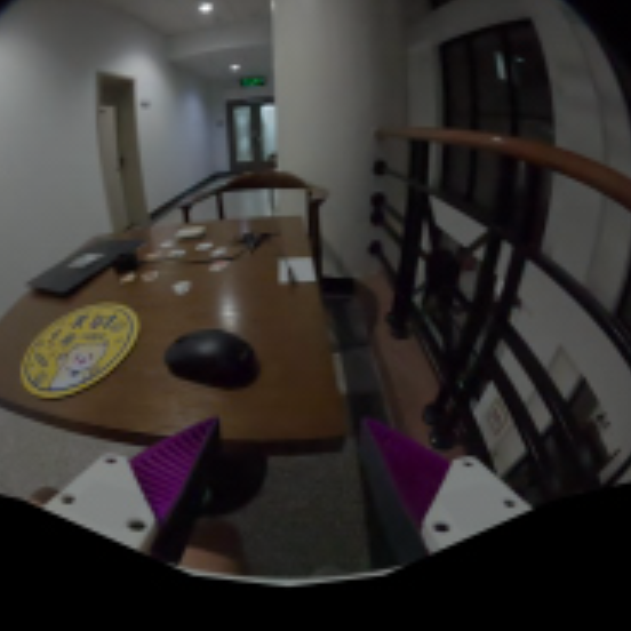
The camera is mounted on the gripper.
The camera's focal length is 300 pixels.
Question: Which would the camera see as farther away: pixel 502,368 or the white pillar seen at 334,87?
Answer: the white pillar seen at 334,87

Question: Determine the distance from the white pillar seen at 334,87 to the black keyboard seen at 77,269. In centimetres, please. No need to be exact.
Answer: about 146 cm

Question: Compute the depth difference, the black keyboard seen at 77,269 minus the black mouse seen at 214,358. In centimetres, please. No need to be exact.
Answer: about 24 cm

